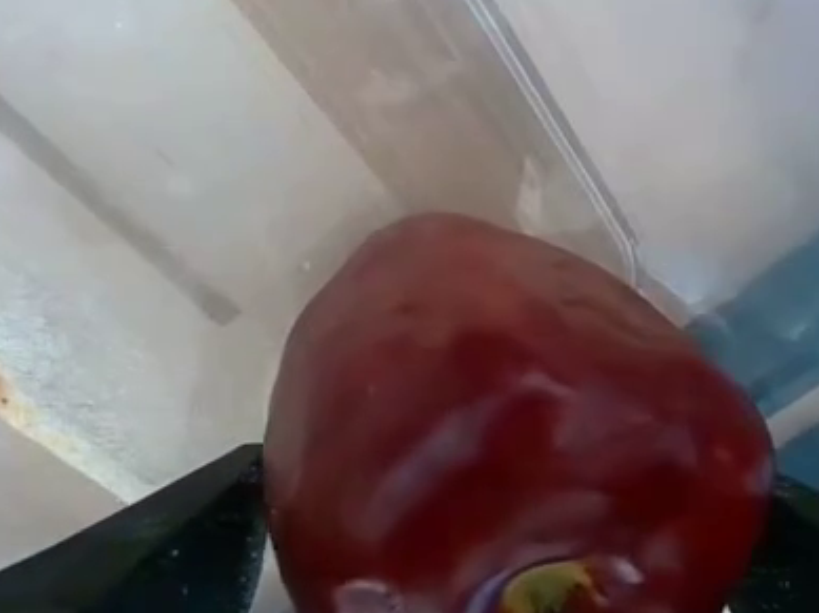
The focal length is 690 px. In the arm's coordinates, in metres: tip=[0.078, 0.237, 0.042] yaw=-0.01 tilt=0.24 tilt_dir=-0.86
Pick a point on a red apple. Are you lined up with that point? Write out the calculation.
Red apple: pixel (510, 472)
Where the gripper would land: (490, 478)
Error right in the image ≈ -0.006 m, ignoring height (the point only appears right of the landing spot because of the viewpoint)
Error up in the image ≈ 0.024 m
Image right, in the arm's axes = (cos(yaw), sin(yaw)) = (cos(-0.01), sin(-0.01)) = (1.000, -0.010)
Image up, in the arm's axes = (-sin(yaw), cos(yaw)) = (0.010, 1.000)
Move = error right × image right + error up × image up = -0.006 × (1.000, -0.010) + 0.024 × (0.010, 1.000) = (-0.006, 0.024) m
Goal = tip + move = (0.078, 0.237) + (-0.006, 0.024) = (0.072, 0.261) m
Length of the move = √((-0.006)² + 0.024²) = 0.025 m
Lined up (within 0.02 m)? 0.025 ≥ 0.02, so no
